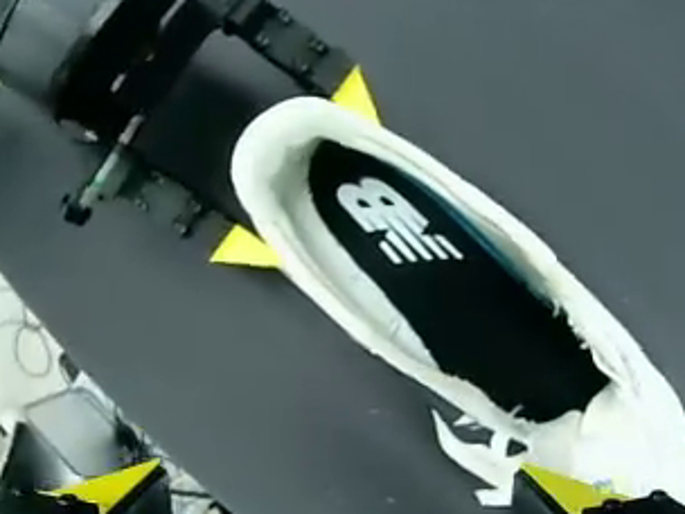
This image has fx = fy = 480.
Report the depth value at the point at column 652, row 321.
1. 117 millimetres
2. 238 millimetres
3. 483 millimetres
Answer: 2. 238 millimetres
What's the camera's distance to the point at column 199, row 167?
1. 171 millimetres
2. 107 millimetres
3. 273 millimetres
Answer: 3. 273 millimetres
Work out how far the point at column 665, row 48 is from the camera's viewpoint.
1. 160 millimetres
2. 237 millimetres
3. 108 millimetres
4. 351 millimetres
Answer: 2. 237 millimetres
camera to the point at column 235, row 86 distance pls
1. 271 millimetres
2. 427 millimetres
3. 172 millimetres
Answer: 1. 271 millimetres
